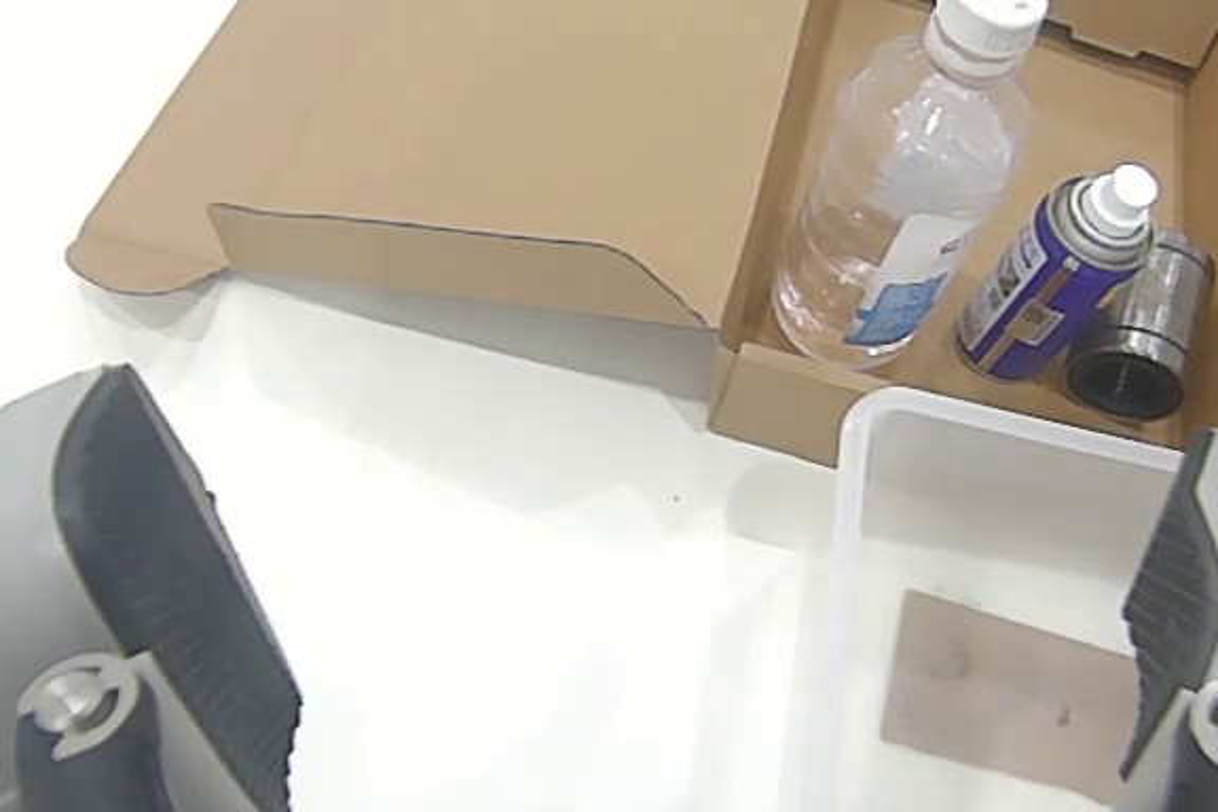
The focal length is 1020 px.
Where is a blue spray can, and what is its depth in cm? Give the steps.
Pixel: (1083, 242)
Edge pixels: (1022, 233), (1100, 301)
Size in pixels = √((1100 - 1022)² + (301 - 233)²) = 103 px
True size ≈ 3.9 cm
Depth = focal length × true size / size in pixels = 1020 × 3.9 / 103 = 38.6 cm
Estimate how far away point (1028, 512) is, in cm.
38.1
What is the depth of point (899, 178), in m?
0.329
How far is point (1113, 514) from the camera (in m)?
0.369
